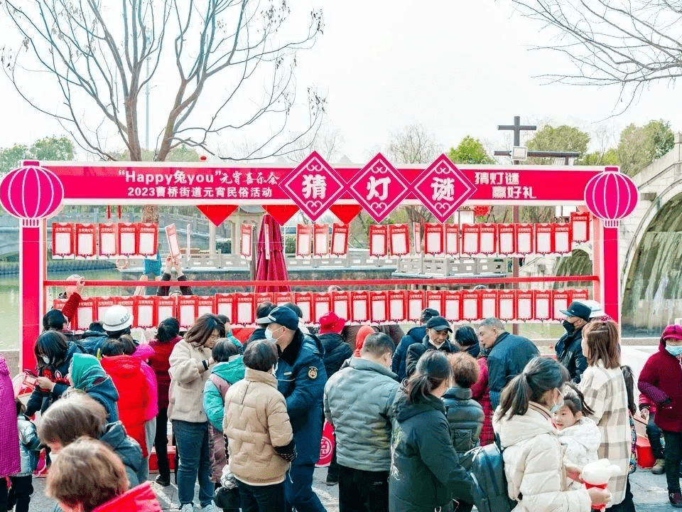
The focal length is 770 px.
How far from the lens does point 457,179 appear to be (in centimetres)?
733

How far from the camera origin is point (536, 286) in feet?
88.1

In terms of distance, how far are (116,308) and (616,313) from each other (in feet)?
16.0

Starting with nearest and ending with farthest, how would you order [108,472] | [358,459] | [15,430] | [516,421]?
[108,472], [516,421], [358,459], [15,430]

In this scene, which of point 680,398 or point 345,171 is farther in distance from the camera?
point 345,171

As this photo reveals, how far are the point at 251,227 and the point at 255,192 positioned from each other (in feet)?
3.00

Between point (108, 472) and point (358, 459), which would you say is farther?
point (358, 459)

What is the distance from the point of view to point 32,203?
665cm

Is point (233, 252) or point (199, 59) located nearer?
point (199, 59)

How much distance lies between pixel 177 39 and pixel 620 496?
12.0 meters

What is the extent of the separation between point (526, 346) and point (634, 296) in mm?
25867

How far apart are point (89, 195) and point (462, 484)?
191 inches

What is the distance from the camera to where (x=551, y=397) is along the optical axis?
2721 mm

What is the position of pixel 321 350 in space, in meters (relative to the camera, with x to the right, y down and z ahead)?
(-0.11, 0.52, 4.21)

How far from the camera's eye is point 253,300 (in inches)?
285

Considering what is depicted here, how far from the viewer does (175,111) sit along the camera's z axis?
568 inches

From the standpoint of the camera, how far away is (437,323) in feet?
16.8

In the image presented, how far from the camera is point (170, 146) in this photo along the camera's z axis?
1466 centimetres

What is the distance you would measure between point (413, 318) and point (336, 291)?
820mm

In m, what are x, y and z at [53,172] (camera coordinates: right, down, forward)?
(-2.54, -0.74, 6.78)

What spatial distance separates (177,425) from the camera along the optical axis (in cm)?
492

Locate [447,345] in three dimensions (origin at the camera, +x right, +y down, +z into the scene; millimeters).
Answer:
(694, 579, 5000)

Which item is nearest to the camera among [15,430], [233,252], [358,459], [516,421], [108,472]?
[108,472]
